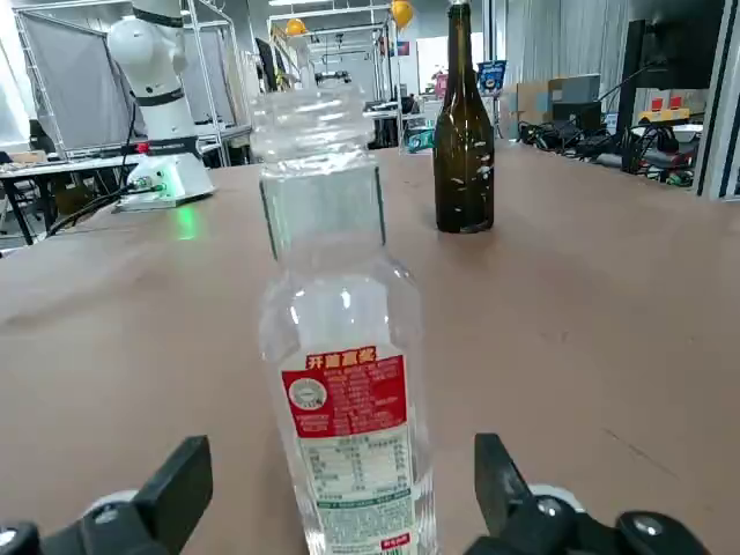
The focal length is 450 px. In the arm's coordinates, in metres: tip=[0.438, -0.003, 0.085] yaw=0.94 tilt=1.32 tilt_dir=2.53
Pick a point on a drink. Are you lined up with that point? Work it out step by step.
Drink: pixel (340, 382)
Spot straight below the gripper: (346, 436)
Offset right in the image ≈ 0.000 m
Offset up in the image ≈ 0.000 m
Image right, in the arm's axes = (cos(yaw), sin(yaw)) = (cos(0.94), sin(0.94)) = (0.590, 0.808)
Image up, in the arm's axes = (-sin(yaw), cos(yaw)) = (-0.808, 0.590)
Move = offset right × image right + offset up × image up = 0.000 × (0.590, 0.808) + 0.000 × (-0.808, 0.590) = (0.000, 0.000) m
Goal = tip + move = (0.438, -0.003) + (0.000, 0.000) = (0.438, -0.003) m
Length of the move = √(0.000² + 0.000²) = 0.000 m
Lined up (within 0.02 m)? 0.000 < 0.02, so yes
